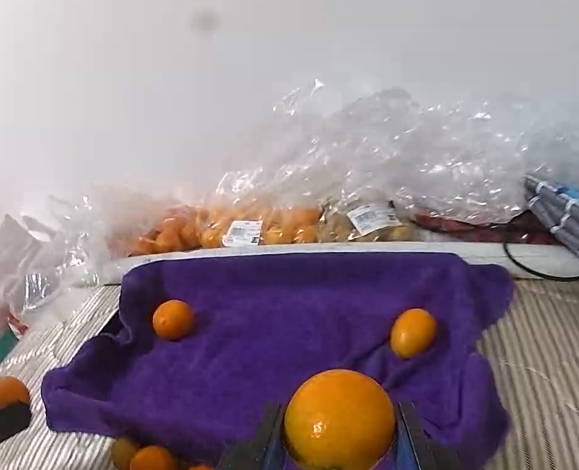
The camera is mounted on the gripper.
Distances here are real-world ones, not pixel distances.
Say how far pixel [420, 38] is from pixel [209, 431]. Tell me briefly.
=> About 48.7 cm apart.
From where this photo was taken, how far away is pixel [209, 431]? Tell me briefly.
=> 20.8 cm or so.
Which of pixel [361, 384] and pixel [514, 212] is at the greater distance from the camera? Answer in a sentence.
=> I think pixel [514, 212].
